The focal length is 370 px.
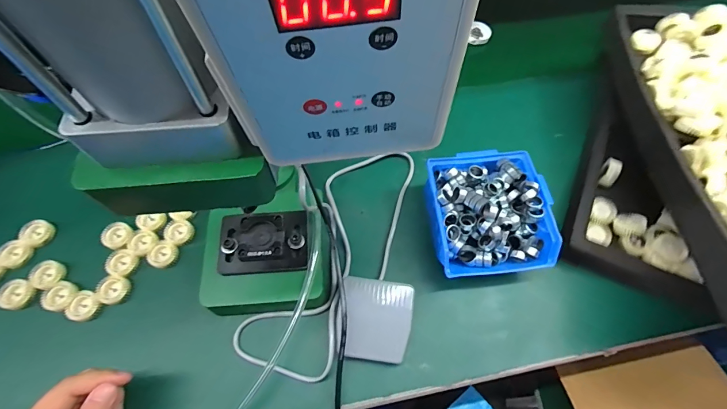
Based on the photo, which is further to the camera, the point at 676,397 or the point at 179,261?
the point at 676,397

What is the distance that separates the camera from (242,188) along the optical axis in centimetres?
20.8

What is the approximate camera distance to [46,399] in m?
0.293

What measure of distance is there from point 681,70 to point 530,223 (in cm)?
24.5

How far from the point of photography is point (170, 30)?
0.133 metres

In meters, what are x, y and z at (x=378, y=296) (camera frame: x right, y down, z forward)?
(0.015, 0.096, 0.386)

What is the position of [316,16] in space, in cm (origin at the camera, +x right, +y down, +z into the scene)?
(-1.5, -5.9, 11.6)

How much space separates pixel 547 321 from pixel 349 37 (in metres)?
0.400

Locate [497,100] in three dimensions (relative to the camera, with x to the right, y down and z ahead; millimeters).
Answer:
(208, -161, 573)

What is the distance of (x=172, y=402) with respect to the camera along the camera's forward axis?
378 millimetres

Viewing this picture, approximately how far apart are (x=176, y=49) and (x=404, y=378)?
0.361m

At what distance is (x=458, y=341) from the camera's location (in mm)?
401

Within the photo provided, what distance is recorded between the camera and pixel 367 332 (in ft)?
1.241

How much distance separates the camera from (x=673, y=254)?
41.6 centimetres

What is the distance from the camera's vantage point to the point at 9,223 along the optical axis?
1.523 feet

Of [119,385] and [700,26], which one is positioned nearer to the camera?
[119,385]

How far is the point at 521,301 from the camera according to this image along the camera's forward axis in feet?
1.377

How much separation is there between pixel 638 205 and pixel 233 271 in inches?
18.65

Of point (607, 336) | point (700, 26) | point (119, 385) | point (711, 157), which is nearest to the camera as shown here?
point (119, 385)

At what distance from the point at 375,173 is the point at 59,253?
0.395 m

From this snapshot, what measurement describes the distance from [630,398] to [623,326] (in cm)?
21.0

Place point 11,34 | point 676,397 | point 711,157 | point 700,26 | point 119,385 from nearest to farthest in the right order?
point 11,34
point 119,385
point 711,157
point 700,26
point 676,397

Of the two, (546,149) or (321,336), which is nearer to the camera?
(321,336)
